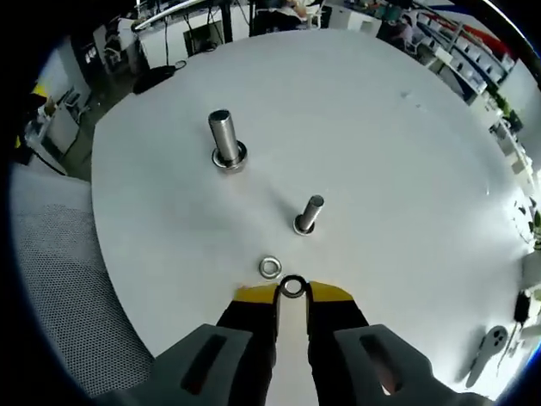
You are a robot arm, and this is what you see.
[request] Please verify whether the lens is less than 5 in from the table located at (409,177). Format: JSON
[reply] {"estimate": false}
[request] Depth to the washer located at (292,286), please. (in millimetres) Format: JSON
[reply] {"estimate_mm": 123}
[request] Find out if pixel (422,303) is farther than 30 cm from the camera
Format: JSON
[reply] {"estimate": false}
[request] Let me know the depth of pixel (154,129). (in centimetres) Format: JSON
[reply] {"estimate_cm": 21.6}
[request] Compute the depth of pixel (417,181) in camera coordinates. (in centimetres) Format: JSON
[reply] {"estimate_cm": 17.8}
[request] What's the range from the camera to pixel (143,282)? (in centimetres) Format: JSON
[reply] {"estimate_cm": 13.8}
